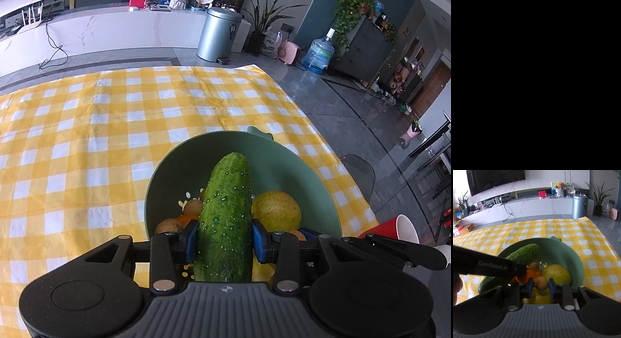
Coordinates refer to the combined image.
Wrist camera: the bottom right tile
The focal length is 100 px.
Q: How far is the yellow-green pear at (556,274) from where the picture was taken? [centimeters] Round it.
A: I'd estimate 19 cm.
Q: Need depth of the small brown round fruit at (541,283) from the camera. [centimeters] Round it.
A: Its depth is about 13 cm.
Q: Depth of the yellow fruit at (541,297) from the viewer? [centimeters] Round it.
A: About 15 cm from the camera.
Q: Tell me how far it is between the yellow-green pear at (556,274) and the yellow fruit at (541,297). [centimeters] Round it.
A: Roughly 6 cm.
Q: Am I right that the point at (536,282) is closer to the camera than the cucumber at (524,254), or not? (Y/N)
A: Y
Q: the camera and the point at (572,192) more than 300 cm apart? (Y/N)
A: N
